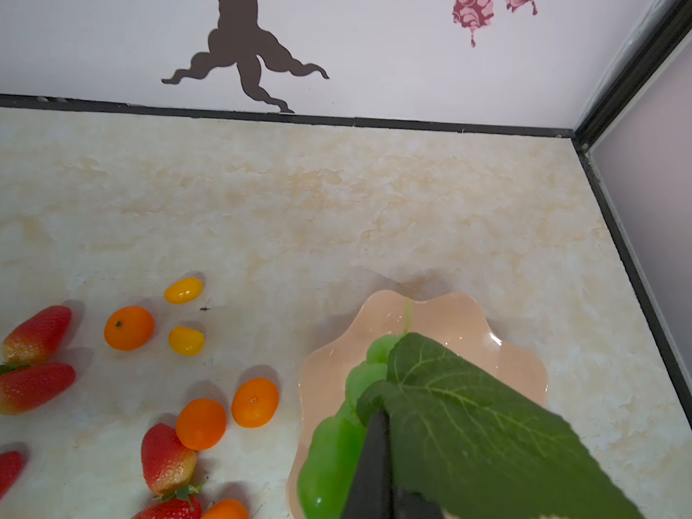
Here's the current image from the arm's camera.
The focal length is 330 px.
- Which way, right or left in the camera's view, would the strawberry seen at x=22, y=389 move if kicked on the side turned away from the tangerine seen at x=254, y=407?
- Right.
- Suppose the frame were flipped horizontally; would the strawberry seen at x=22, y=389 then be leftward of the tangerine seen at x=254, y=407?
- No.
